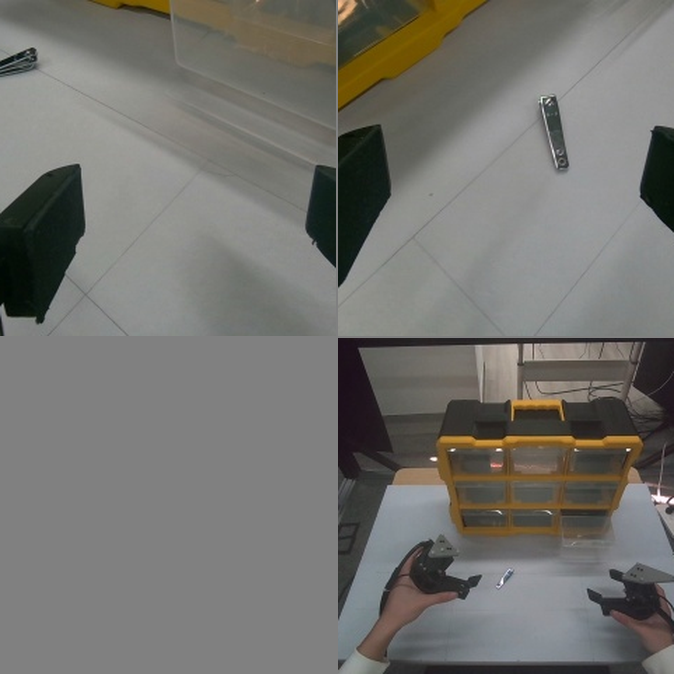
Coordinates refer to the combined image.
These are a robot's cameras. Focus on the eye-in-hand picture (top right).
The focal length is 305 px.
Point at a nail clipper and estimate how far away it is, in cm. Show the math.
Location: (554, 131)
Endpoints: (546, 95), (561, 169)
Span in pixels = √((561 - 546)² + (169 - 95)²) = 76 px
Actual span ≈ 5.6 cm
Distance from the camera = focal length × actual span / span in pixels = 305 × 5.6 / 76 = 22.5 cm
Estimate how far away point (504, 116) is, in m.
0.23
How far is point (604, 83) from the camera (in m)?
0.24
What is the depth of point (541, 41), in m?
0.26
